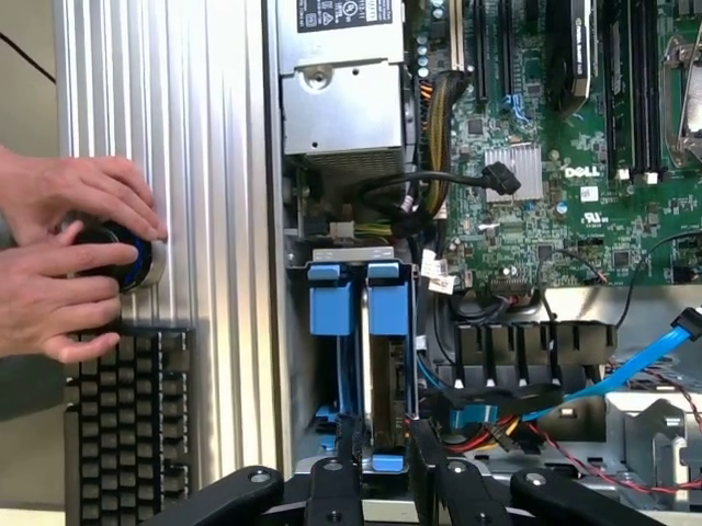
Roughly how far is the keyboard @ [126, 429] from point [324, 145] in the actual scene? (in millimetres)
329 millimetres
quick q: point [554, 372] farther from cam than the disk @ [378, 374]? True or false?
True
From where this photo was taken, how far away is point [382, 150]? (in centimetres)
22.8 centimetres
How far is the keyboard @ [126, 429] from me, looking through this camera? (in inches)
15.4 inches
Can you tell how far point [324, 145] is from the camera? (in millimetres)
229 millimetres
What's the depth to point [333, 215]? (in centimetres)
31.6 centimetres
